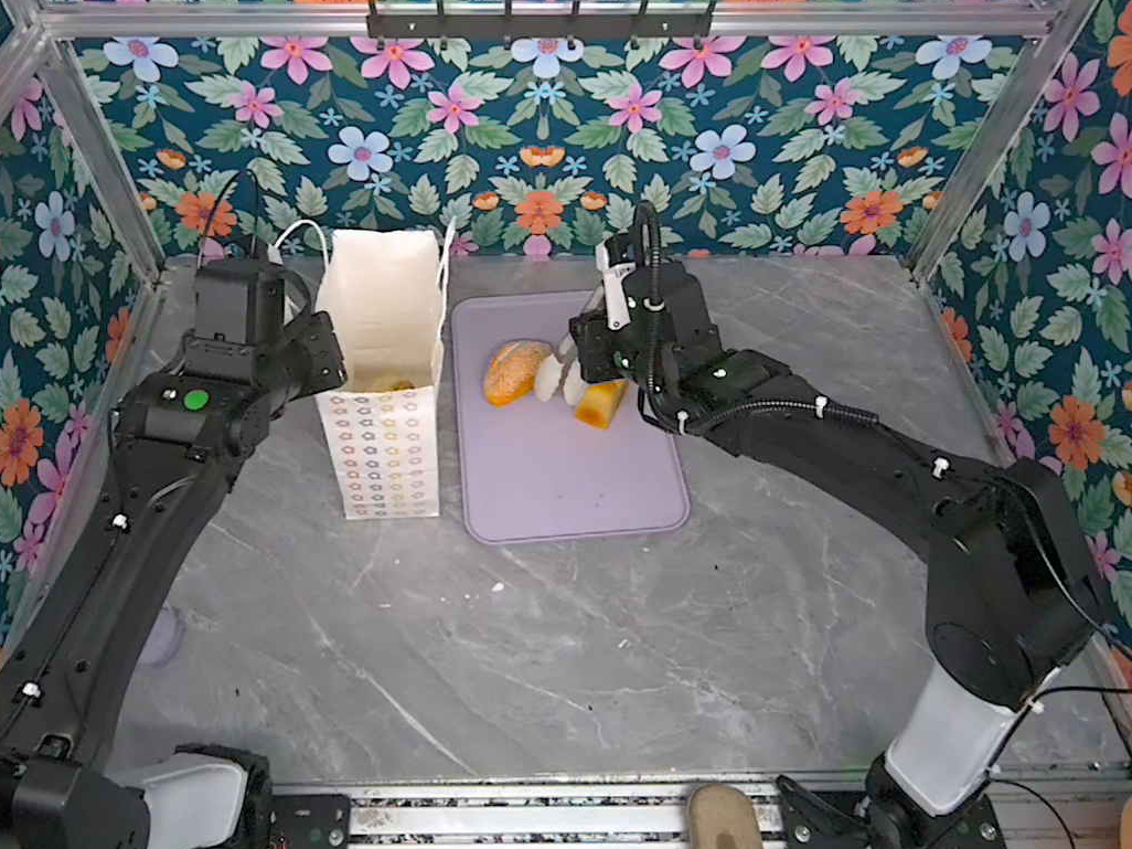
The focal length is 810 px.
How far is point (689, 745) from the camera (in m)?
0.816
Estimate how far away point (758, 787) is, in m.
0.789
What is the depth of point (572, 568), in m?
0.929
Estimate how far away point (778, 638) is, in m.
0.880
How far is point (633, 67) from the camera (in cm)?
101.8
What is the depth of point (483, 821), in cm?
76.9
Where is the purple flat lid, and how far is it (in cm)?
(167, 637), 86.2 cm
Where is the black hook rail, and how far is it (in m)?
(440, 24), 0.931 m
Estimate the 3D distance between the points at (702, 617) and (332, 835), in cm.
43.5
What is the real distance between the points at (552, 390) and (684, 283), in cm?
34.0
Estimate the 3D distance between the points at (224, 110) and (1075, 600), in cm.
101.4
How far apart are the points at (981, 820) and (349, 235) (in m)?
0.845
